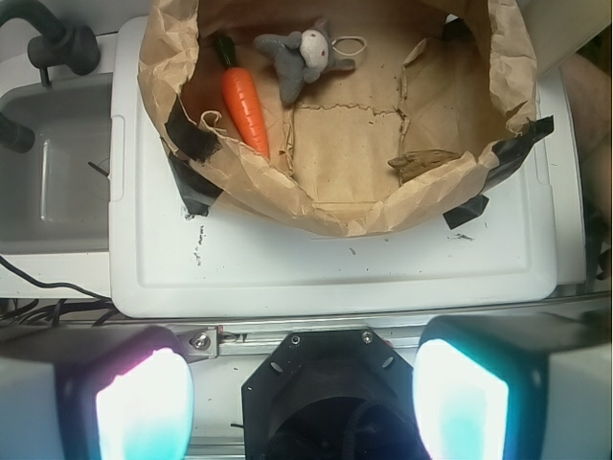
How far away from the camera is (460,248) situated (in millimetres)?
280

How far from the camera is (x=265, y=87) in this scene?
29.4 cm

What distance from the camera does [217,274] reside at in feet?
0.920

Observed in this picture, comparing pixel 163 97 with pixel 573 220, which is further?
pixel 573 220

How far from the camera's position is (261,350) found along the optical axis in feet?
0.906

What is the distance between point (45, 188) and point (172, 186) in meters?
0.141

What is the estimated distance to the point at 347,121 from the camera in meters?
0.296

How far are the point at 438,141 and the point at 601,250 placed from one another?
0.202 meters

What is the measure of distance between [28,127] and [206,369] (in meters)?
0.307

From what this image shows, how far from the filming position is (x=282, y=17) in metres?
0.290

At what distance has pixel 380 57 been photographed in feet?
0.982

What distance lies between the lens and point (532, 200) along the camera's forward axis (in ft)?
0.930

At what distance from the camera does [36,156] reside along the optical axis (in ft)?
0.998

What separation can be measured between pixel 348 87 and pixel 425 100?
7.5 centimetres

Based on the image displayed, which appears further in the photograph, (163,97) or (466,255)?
(466,255)

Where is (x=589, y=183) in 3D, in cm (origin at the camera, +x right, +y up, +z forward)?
(30.3, 5.2, 29.2)

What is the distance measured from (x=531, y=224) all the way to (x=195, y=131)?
302 millimetres

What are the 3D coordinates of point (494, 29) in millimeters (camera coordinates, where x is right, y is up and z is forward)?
(132, 133, 189)

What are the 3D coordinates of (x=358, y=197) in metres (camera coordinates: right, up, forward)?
(0.061, 0.034, 0.288)

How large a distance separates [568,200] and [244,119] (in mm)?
319
